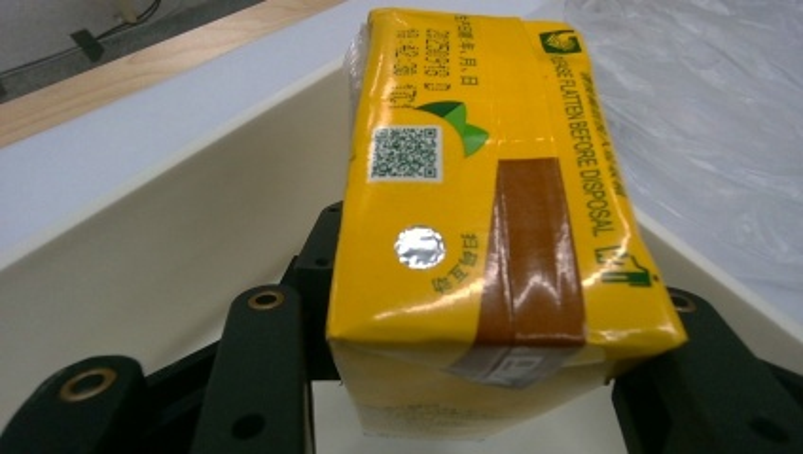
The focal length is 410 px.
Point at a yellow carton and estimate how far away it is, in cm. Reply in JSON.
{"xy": [500, 297], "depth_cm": 6.1}
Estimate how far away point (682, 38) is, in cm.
19.4
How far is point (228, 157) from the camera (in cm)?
12.6
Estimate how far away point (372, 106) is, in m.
0.077
